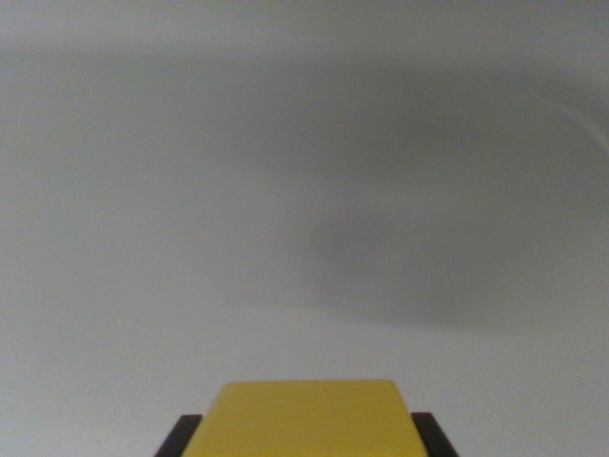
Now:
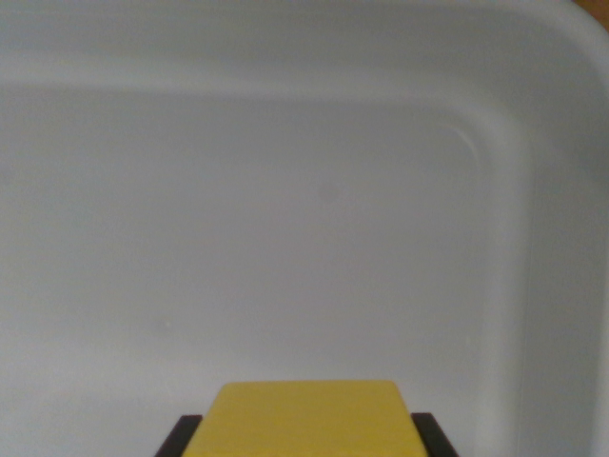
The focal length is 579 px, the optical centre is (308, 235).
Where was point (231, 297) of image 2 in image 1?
[133, 435]
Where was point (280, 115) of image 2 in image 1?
[229, 76]
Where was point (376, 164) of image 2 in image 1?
[422, 175]
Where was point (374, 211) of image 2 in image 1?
[417, 270]
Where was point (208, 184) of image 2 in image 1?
[87, 212]
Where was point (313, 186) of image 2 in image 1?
[295, 218]
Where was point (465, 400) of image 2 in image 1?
out of view
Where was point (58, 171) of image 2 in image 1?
out of view
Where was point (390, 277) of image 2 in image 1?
[448, 401]
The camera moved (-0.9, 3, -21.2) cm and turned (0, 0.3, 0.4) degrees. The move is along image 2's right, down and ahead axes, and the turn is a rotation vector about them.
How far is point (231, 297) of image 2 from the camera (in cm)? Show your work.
Match in image 1: (133, 435)
Lens distortion: small
Without the rotation = (133, 435) rotated by (0, -0.3, -0.4) degrees = (131, 437)
Disparity in y = 437 - 297 = 140 px
Pixels from centre = 437 - 235 = 202 px
Depth = (focal length × move down - pixels from centre × move ahead) / disparity = (579 × 3 - 202 × (-21.2)) / 140 = (1737 - (-4282.4)) / 140 = 6019.4 / 140 = 43.0 cm
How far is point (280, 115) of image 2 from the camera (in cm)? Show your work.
Match in image 1: (229, 76)
Lens distortion: small
Without the rotation = (229, 76) rotated by (0, -0.3, -0.4) degrees = (225, 76)
Disparity in x = 225 - 280 = -55 px
Pixels from centre = 225 - 308 = -83 px
Depth = (focal length × move right - pixels from centre × move ahead) / disparity = (579 × (-0.9) - (-83) × (-21.2)) / (-55) = (-521.1 - 1759.6) / (-55) = -2280.7 / (-55) = 41.5 cm
